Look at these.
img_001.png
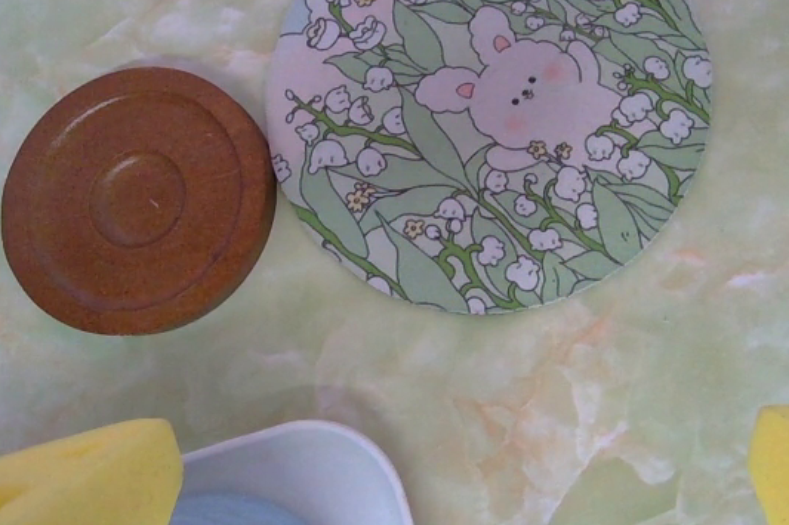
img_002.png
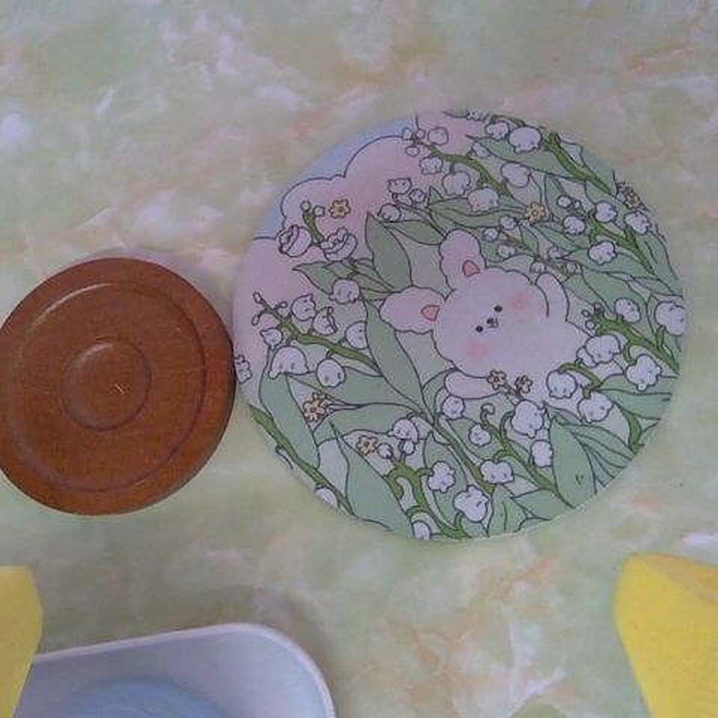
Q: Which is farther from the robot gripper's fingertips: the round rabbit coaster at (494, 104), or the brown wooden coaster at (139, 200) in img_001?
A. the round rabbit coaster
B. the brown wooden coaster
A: B
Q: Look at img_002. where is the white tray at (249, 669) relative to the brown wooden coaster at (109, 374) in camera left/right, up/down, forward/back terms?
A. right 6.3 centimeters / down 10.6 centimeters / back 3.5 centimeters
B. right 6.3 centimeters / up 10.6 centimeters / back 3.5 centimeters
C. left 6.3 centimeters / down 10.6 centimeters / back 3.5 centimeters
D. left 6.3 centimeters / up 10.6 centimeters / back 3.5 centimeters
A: A
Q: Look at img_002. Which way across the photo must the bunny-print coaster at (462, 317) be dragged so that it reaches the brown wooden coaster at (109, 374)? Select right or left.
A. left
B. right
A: A
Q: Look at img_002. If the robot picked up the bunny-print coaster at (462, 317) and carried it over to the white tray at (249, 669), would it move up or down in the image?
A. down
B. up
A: A
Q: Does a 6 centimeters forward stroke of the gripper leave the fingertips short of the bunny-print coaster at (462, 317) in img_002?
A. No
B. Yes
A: B
